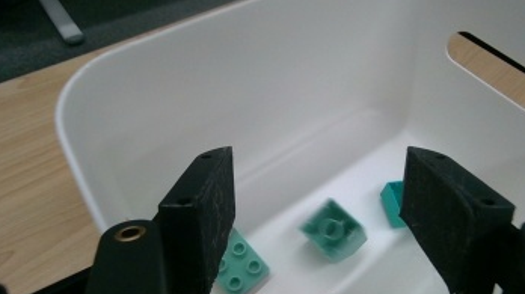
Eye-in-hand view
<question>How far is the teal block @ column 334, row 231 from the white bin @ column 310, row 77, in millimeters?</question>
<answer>Around 113 millimeters</answer>
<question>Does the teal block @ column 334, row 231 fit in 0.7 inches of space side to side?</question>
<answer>No</answer>
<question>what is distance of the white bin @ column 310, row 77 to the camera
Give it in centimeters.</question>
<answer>Around 24.3 centimeters</answer>
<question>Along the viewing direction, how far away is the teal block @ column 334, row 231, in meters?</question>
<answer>Around 0.231 meters</answer>
